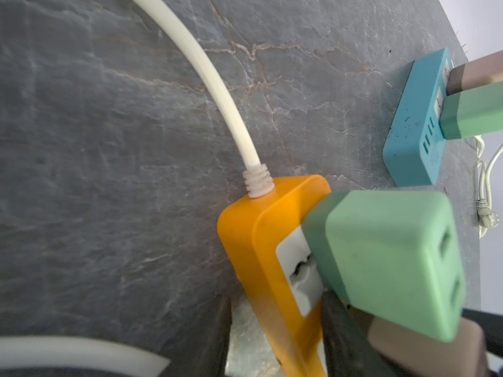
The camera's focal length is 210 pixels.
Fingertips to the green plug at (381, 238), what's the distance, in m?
~0.058 meters
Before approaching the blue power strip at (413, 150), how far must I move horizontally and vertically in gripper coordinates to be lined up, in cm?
right 12.2 centimeters, then up 3.2 centimeters
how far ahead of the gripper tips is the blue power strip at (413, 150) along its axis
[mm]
~111 millimeters
